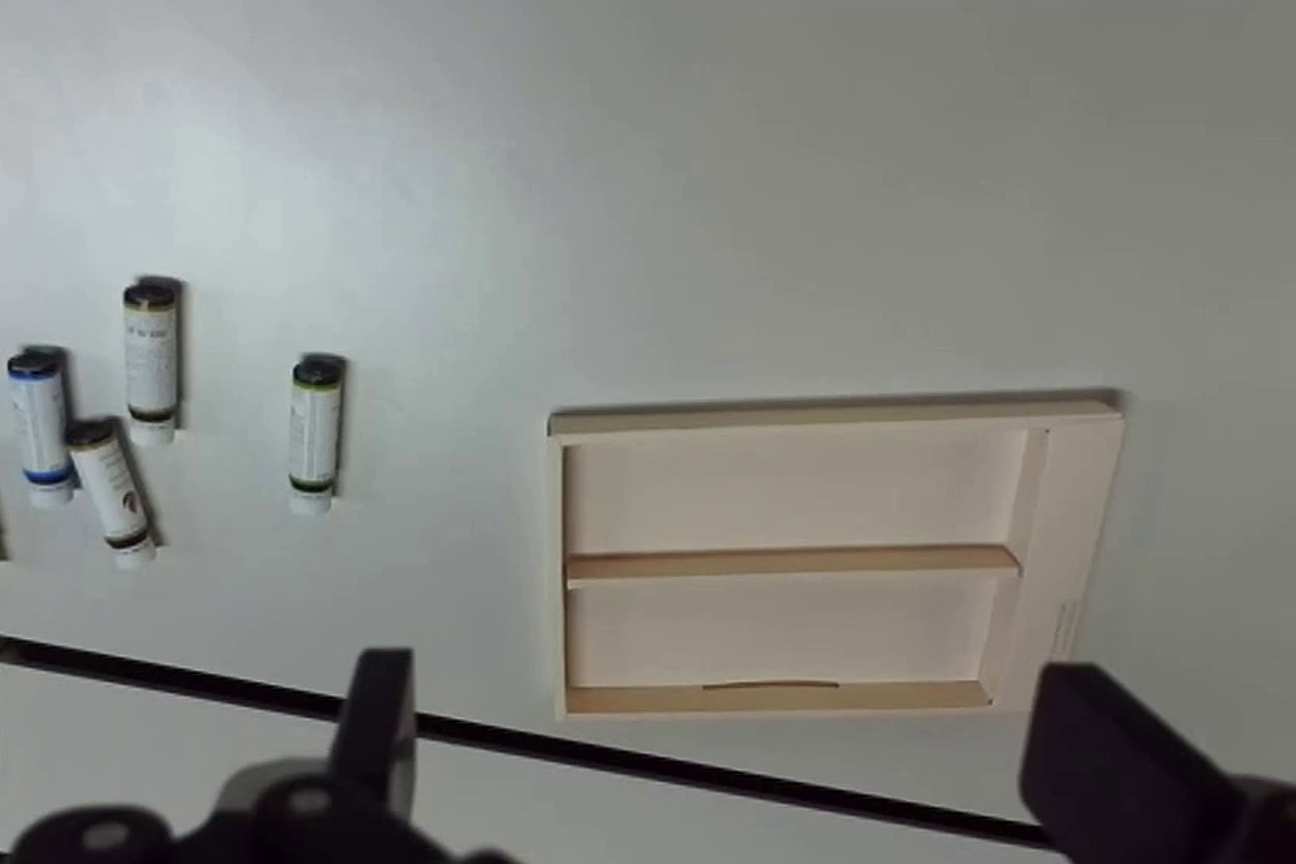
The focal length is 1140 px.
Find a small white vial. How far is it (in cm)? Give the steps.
Location: (94, 434)
Opposite edges: (87, 421), (137, 568)
Size in the image = sqrt((137 - 87)**2 + (568 - 421)**2) = 155 px
Physical size ~ 8.5 cm
Distance from the camera = focal length * physical size / size in the image = 1140 * 8.5 / 155 = 62.5 cm
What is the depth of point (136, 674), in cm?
68.0
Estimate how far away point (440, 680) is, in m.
0.68
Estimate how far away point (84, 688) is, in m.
0.68
